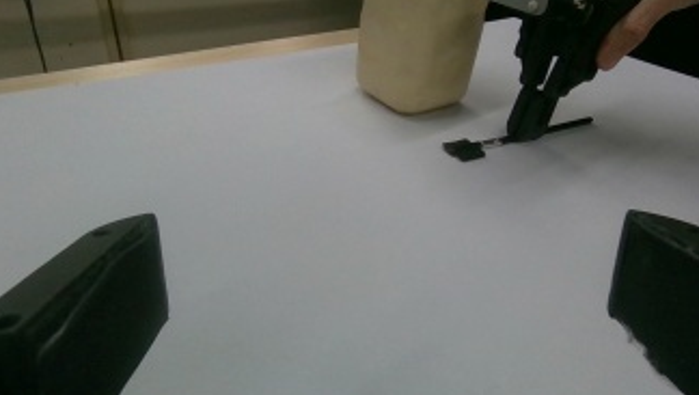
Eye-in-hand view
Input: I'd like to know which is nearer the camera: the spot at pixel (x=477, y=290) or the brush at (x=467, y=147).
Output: spot at pixel (x=477, y=290)
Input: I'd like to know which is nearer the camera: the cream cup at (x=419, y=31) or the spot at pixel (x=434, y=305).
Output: spot at pixel (x=434, y=305)
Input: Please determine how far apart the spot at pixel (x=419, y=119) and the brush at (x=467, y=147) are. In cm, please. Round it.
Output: 6
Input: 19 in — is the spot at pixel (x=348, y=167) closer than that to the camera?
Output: yes
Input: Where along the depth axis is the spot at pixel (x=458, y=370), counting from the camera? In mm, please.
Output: 202
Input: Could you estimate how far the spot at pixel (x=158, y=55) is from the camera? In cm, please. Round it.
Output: 149
